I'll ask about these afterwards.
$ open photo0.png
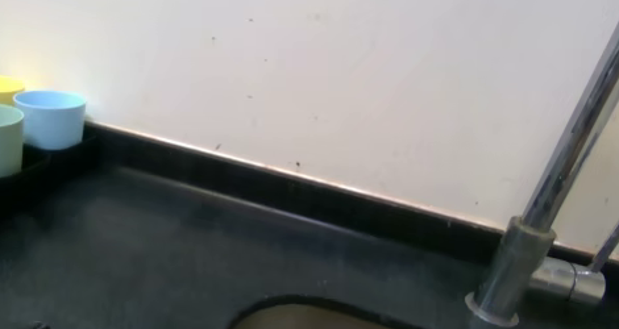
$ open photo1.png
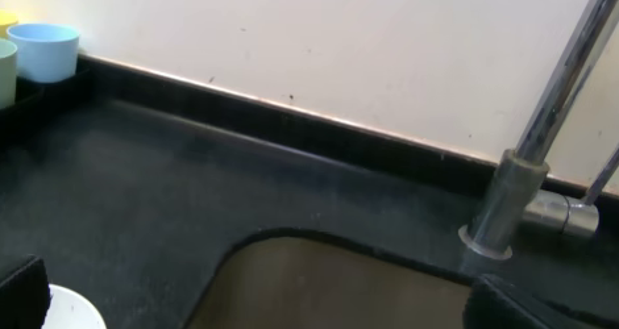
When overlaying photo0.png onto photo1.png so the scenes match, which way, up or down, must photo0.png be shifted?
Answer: up
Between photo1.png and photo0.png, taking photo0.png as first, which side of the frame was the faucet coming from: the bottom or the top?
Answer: the bottom
